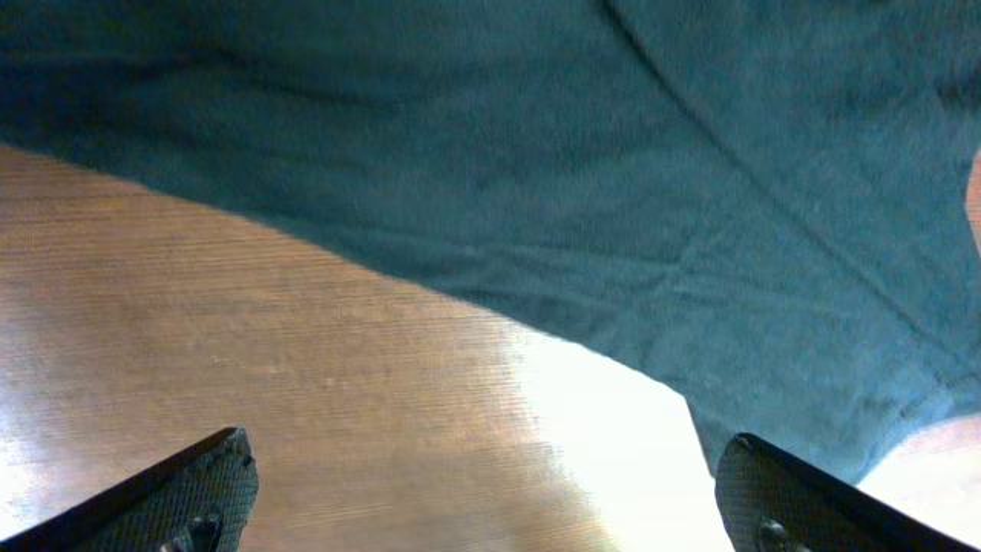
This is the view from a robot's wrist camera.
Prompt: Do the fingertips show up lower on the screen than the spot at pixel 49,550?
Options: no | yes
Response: no

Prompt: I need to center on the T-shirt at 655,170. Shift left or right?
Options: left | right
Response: right

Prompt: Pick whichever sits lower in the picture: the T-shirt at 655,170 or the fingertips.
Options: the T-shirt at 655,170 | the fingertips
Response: the fingertips

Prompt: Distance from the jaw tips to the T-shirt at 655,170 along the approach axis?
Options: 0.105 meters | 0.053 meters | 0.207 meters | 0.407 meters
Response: 0.105 meters

